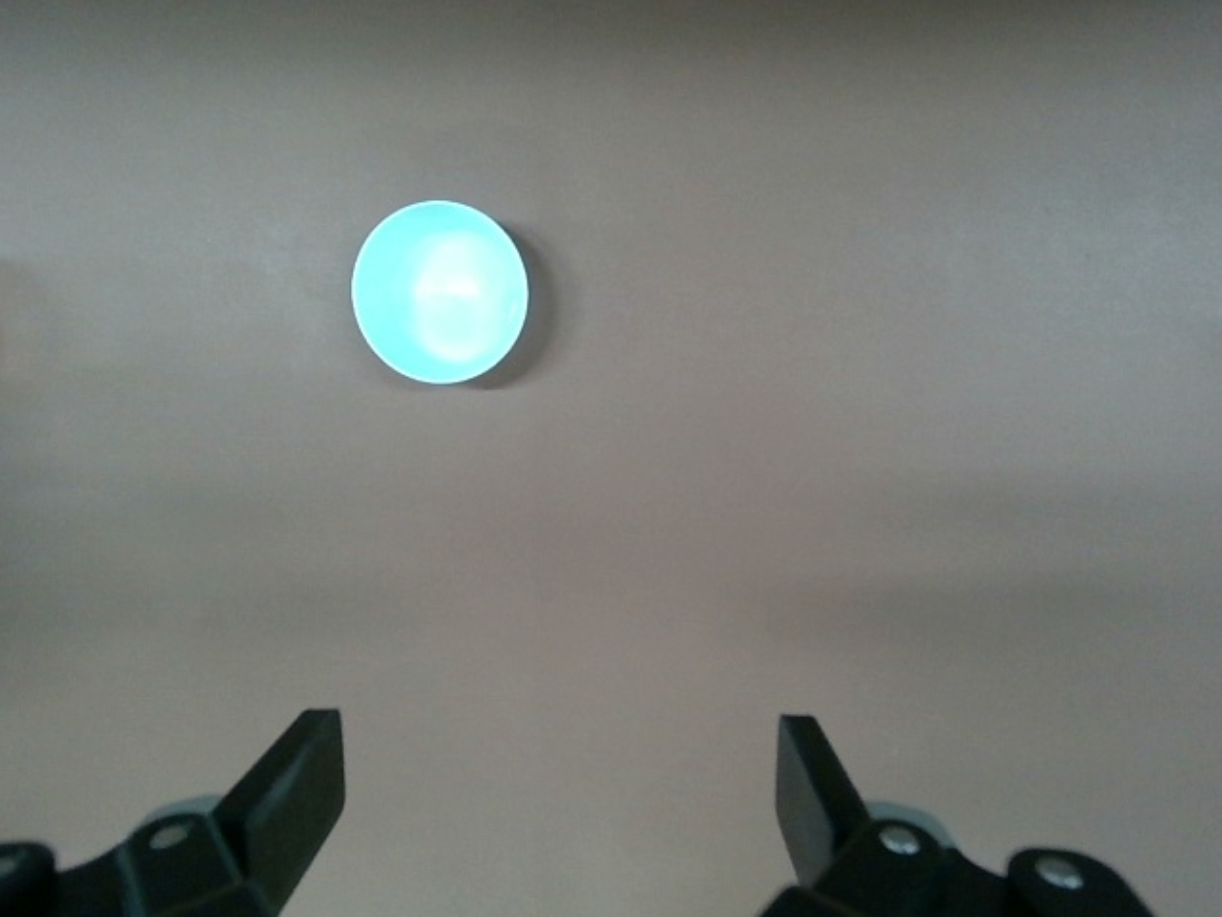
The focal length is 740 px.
What gripper opening do I need for the light blue bowl seen at (440, 276)? I need it in meters. Tell me briefly.
roughly 0.119 meters
